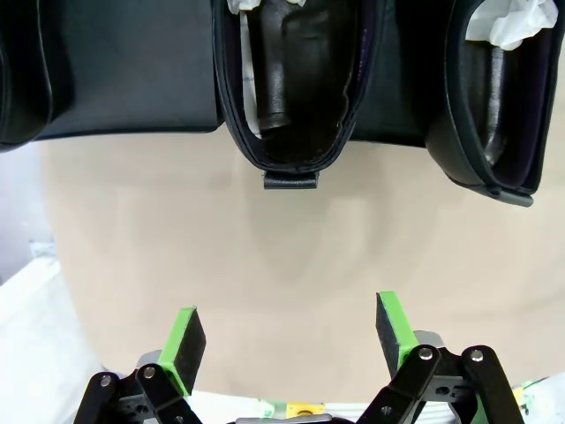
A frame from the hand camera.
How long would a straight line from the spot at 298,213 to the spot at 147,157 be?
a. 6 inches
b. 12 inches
a
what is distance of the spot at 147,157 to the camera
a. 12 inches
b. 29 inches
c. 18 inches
a
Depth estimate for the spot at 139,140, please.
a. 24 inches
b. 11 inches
b
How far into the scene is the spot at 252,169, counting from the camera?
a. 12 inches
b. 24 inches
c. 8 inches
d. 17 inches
a
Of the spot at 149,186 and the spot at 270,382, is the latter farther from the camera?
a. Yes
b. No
a
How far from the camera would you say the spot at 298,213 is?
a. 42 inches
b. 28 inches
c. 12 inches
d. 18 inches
c
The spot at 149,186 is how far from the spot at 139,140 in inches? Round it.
2 inches
